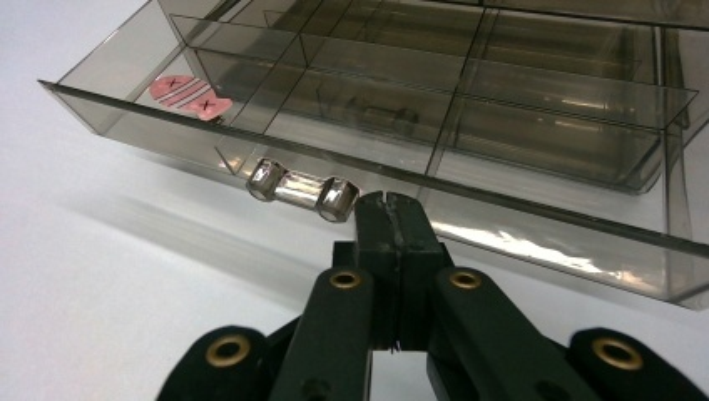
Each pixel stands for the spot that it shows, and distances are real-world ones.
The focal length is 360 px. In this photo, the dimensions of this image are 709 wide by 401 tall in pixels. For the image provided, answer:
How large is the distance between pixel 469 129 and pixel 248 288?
0.402 feet

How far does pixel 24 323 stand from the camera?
0.477ft

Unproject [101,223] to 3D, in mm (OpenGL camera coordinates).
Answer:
(-121, -11, -172)

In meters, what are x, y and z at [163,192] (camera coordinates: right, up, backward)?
(-0.095, 0.003, -0.180)

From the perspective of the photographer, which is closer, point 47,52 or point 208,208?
point 208,208

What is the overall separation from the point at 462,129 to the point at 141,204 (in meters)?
0.160

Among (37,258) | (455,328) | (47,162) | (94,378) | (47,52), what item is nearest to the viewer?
(455,328)

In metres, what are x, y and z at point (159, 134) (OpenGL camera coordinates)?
(-0.068, 0.023, -0.126)

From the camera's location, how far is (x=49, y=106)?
233 mm

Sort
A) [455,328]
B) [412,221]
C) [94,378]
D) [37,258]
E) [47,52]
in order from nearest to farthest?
[455,328] < [412,221] < [94,378] < [37,258] < [47,52]

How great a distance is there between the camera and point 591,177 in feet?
0.520

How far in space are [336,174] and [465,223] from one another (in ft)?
0.115

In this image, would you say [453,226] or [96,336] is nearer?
[453,226]

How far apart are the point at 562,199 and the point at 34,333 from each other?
224 millimetres

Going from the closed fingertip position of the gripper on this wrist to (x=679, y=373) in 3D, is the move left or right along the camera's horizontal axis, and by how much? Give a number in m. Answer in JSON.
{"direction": "right", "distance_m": 0.037}

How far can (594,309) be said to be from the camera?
0.129m

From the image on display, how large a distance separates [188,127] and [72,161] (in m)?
0.142

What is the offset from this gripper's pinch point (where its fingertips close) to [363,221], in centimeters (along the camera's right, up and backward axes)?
(-0.7, 0.1, 2.6)

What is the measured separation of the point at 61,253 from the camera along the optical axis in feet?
0.538

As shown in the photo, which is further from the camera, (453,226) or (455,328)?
(453,226)

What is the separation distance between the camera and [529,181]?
0.164m

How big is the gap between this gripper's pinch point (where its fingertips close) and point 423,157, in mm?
73

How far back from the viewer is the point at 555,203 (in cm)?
15.6

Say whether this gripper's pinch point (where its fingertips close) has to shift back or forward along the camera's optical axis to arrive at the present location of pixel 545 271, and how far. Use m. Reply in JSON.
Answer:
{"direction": "forward", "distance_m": 0.027}

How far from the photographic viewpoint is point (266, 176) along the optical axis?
0.097m

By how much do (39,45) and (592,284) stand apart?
0.394m

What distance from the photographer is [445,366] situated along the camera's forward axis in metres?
0.070
